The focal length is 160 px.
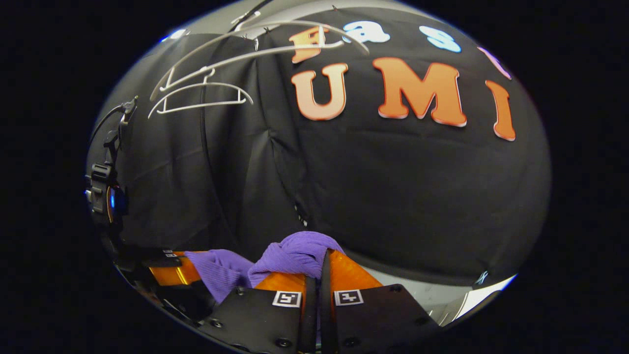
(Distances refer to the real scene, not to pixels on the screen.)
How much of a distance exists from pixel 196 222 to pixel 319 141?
94.4 cm

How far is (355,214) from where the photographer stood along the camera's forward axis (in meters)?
0.873

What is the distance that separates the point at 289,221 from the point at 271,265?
119.6 cm

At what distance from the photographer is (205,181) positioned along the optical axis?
0.775 m

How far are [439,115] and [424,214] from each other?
0.511 meters

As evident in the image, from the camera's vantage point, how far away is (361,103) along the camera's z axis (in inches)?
23.28

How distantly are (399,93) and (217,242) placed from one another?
140.3 cm

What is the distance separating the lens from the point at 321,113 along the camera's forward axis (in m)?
0.721

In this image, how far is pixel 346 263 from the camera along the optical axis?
10.3 centimetres

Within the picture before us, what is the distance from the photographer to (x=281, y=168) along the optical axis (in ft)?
3.506

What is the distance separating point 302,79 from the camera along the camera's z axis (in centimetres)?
68.0

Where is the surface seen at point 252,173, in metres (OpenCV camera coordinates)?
(-0.405, -0.055, 0.967)

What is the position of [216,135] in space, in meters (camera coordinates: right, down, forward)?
(-0.574, -0.299, 0.756)

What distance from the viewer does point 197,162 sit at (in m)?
0.718

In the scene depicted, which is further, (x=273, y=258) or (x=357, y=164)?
(x=357, y=164)

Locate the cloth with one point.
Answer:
(221, 266)

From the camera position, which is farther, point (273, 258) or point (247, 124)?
point (247, 124)
